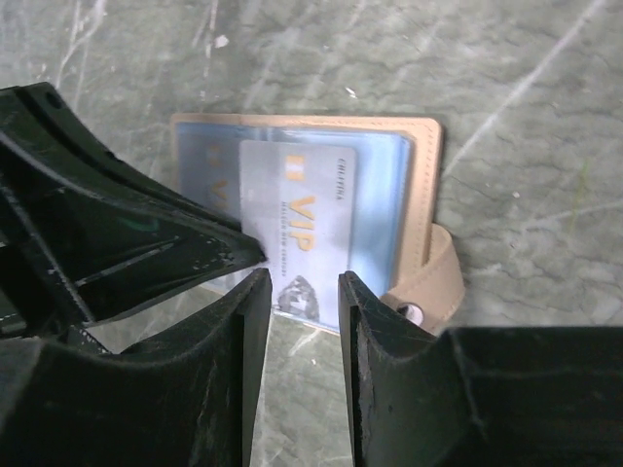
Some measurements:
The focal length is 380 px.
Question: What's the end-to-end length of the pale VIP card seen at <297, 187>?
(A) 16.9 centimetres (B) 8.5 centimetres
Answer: B

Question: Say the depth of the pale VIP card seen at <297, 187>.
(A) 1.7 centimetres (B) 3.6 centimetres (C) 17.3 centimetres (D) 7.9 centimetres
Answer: C

